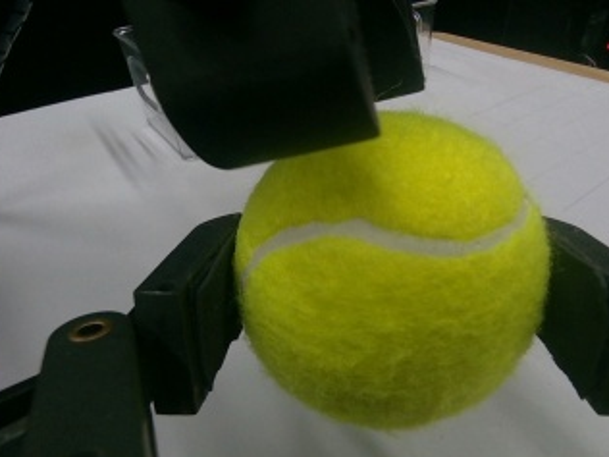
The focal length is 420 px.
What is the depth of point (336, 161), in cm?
5.7
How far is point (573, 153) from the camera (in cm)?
29.1
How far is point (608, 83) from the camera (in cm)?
39.6
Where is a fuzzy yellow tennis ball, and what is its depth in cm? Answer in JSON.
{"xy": [392, 253], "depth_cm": 5.4}
